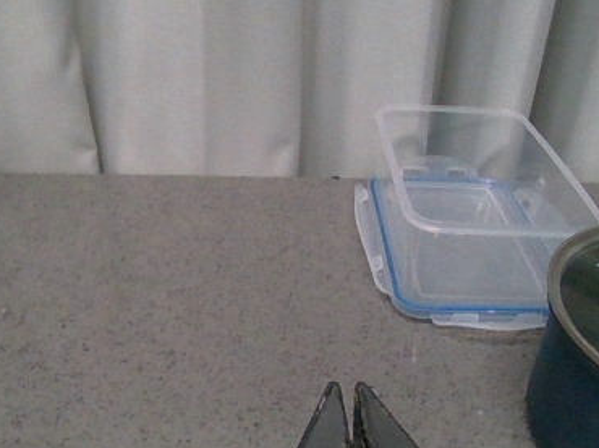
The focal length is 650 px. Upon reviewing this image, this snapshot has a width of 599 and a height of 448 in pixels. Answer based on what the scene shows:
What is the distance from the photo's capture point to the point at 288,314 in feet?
1.52

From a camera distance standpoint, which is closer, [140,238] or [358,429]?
[358,429]

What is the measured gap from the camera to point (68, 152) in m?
0.63

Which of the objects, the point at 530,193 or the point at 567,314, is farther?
the point at 530,193

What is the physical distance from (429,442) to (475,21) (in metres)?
0.41

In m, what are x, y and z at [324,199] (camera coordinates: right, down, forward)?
(0.024, -0.023, 0.628)

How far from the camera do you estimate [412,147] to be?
65.2 centimetres

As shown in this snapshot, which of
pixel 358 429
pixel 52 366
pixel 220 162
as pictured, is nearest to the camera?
pixel 358 429

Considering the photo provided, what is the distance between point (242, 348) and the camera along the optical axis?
0.43 m

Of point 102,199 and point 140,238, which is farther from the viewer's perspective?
point 102,199

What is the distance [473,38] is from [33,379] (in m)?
0.49

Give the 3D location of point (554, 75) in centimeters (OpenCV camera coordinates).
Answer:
(25.3, -14.8, 65.5)

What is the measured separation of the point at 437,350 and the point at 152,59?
1.167 feet

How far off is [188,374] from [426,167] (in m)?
0.36

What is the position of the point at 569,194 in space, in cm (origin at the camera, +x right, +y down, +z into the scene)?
(21.3, -2.3, 51.8)

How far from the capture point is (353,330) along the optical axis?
451 millimetres

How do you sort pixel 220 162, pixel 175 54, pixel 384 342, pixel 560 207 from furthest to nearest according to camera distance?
pixel 220 162 > pixel 175 54 > pixel 560 207 > pixel 384 342

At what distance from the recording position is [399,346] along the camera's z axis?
0.44 m

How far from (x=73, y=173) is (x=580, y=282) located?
487 millimetres

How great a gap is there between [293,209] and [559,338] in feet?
1.04

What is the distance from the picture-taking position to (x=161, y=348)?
1.397 ft

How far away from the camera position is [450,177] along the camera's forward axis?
664mm

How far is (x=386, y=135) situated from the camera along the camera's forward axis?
21.65 inches
